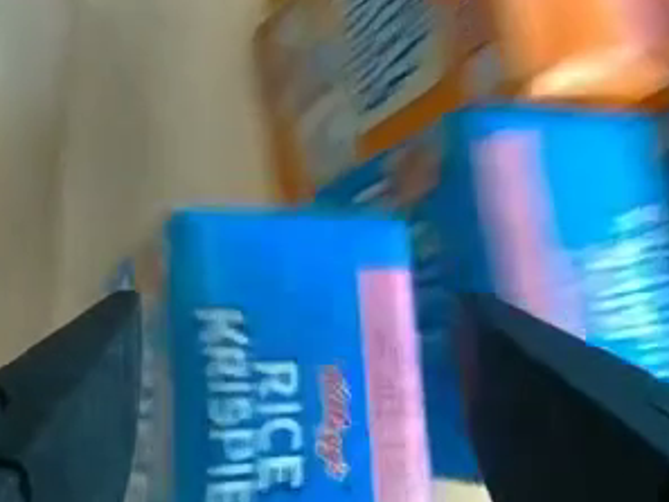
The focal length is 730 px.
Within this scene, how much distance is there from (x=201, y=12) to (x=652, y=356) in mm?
183

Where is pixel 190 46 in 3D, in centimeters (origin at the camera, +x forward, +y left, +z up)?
(25.0, 5.1, 7.3)

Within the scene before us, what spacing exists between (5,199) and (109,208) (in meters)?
0.057

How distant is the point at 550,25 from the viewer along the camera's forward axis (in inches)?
6.13

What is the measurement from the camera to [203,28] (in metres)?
0.253

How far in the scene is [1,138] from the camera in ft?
0.844

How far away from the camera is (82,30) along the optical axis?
0.916 feet

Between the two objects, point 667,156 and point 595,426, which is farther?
point 667,156

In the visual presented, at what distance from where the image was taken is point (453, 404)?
0.508 feet

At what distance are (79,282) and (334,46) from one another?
106mm

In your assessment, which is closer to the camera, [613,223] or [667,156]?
[613,223]

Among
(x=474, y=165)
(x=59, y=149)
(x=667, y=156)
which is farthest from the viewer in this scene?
(x=59, y=149)

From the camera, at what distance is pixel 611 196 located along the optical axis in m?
0.154

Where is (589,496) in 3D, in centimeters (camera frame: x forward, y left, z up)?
(7.8, -2.5, -2.4)

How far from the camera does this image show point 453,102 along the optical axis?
172 mm

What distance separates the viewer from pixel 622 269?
0.493 feet

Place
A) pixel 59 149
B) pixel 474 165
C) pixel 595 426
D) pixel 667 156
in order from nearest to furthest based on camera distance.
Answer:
pixel 595 426
pixel 474 165
pixel 667 156
pixel 59 149

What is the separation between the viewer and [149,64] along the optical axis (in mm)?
242

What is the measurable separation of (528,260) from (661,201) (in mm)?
44

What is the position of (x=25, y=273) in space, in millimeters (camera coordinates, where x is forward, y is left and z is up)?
(253, 112, -8)

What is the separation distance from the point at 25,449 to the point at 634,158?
0.449ft
